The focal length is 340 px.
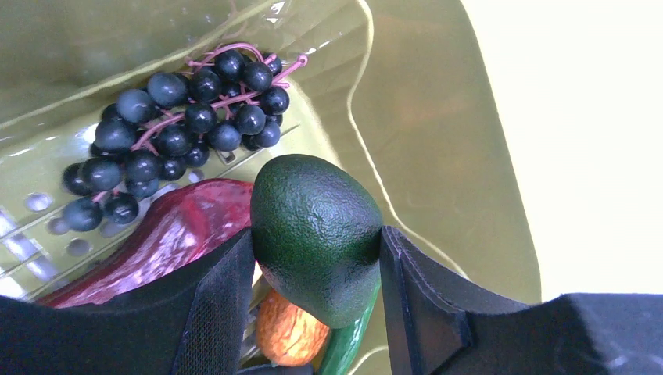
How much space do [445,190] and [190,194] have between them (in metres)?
0.16

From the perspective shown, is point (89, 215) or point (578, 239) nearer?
point (89, 215)

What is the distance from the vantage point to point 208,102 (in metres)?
0.20

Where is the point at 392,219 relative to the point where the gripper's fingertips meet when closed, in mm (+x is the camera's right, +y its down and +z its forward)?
(56, 5, 138)

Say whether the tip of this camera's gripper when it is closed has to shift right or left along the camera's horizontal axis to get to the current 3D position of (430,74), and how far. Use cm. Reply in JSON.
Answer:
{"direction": "right", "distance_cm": 5.9}

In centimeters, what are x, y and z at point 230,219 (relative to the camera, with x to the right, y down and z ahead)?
(-6.7, 1.7, 21.6)

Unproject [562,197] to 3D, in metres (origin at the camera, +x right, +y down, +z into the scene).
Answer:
(0.362, 0.009, 0.533)

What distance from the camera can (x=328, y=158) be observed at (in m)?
0.29

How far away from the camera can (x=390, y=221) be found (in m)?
0.29

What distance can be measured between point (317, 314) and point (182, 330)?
0.264 ft

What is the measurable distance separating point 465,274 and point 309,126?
0.17 metres

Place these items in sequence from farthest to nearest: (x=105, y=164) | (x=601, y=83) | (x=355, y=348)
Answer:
1. (x=601, y=83)
2. (x=355, y=348)
3. (x=105, y=164)

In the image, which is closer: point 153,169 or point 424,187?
point 153,169

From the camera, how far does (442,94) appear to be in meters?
0.18

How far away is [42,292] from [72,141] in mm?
85

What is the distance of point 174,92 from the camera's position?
186 mm

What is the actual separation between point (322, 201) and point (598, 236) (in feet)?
1.97

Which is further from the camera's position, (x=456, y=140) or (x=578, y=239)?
(x=578, y=239)

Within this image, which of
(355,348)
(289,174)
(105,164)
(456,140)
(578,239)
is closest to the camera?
(289,174)

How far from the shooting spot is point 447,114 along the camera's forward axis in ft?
0.63

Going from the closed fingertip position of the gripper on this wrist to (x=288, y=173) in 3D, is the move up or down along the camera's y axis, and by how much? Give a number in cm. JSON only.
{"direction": "up", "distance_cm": 2.6}

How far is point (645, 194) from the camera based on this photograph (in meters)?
0.45

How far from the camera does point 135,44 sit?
0.509ft

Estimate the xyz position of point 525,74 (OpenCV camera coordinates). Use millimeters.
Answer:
(246, -151, 432)

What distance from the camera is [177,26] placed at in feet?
0.53

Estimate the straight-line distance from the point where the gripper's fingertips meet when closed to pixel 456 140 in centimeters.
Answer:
10.5

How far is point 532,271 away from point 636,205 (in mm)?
391
